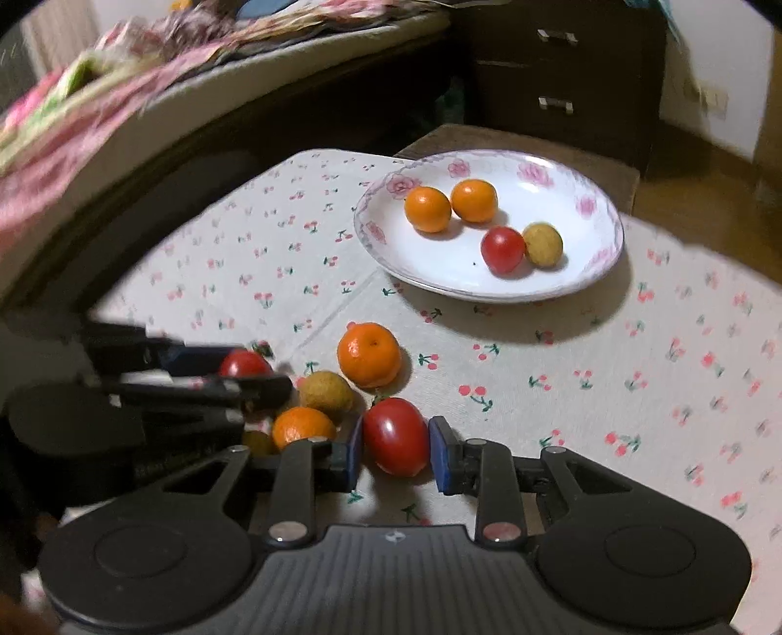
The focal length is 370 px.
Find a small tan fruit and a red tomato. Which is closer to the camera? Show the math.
Small tan fruit: at (324, 391), depth: about 17.1 cm
Red tomato: at (503, 247), depth: about 20.9 cm
Compare the depths: 17.1 < 20.9
Closer to the camera: small tan fruit
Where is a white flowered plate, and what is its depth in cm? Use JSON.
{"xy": [536, 188], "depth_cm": 27.0}
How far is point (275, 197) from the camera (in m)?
0.34
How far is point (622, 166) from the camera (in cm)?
34.2
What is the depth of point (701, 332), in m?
0.18
